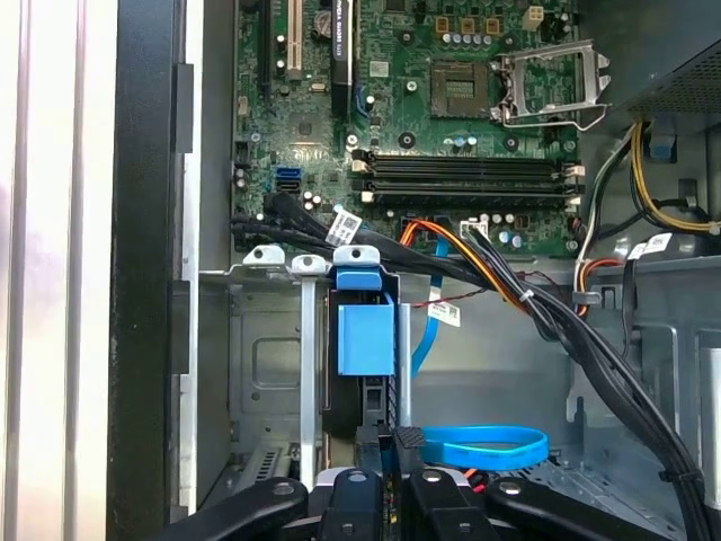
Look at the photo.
The actual distance between point (453, 71) and point (457, 289) is close to 16 centimeters.
The camera sees point (703, 505) at a depth of 19 centimeters.
By my estimate, point (50, 36) is 32 centimeters from the camera.
